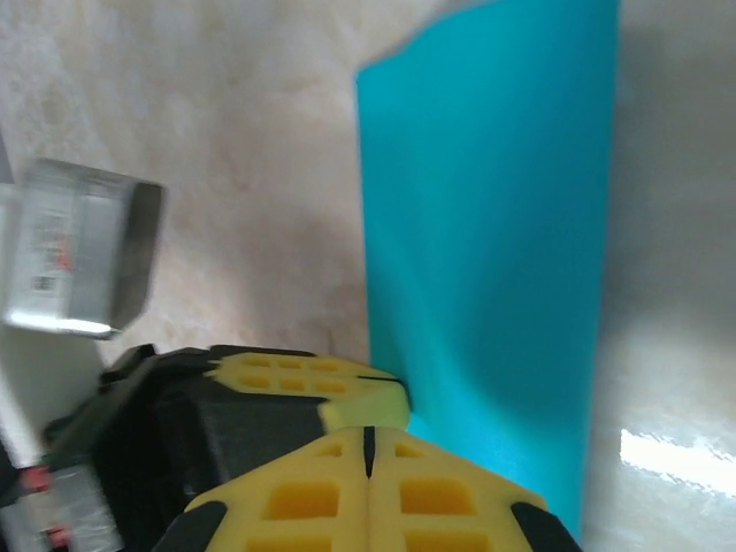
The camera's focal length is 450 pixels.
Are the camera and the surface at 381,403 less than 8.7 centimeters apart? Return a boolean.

False

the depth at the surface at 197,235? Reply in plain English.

The distance from the camera to the surface at 197,235 is 24.5 centimeters.

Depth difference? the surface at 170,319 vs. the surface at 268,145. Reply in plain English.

The surface at 170,319 is more remote from the camera than the surface at 268,145 by 11.2 centimeters.

